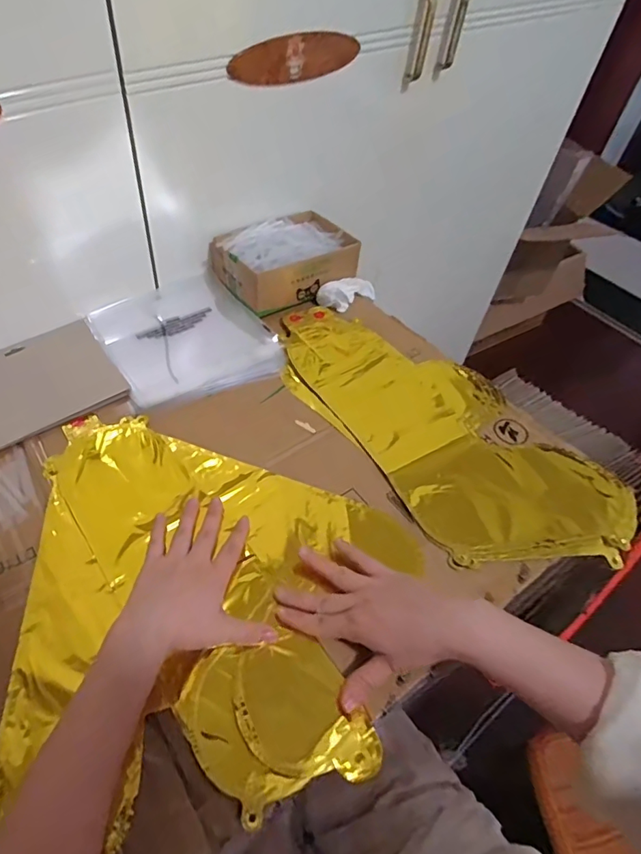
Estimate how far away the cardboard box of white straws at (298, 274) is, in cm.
71.6
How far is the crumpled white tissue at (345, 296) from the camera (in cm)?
71.9
